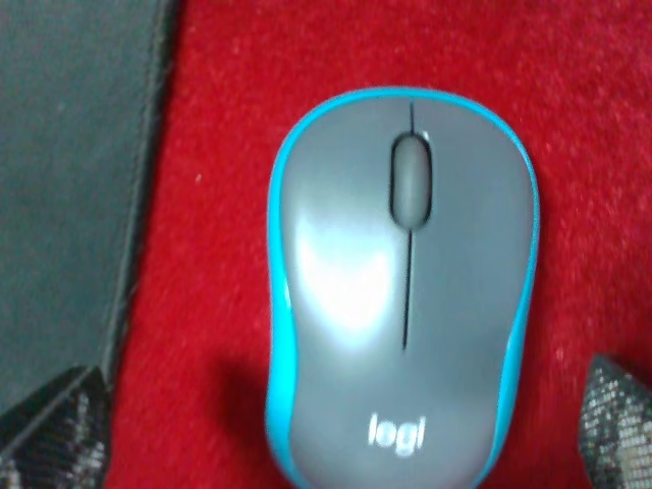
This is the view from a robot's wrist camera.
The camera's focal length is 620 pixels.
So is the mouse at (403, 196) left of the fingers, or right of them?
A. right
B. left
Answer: A. right
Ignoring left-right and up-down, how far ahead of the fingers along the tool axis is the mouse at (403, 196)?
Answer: 0.5in
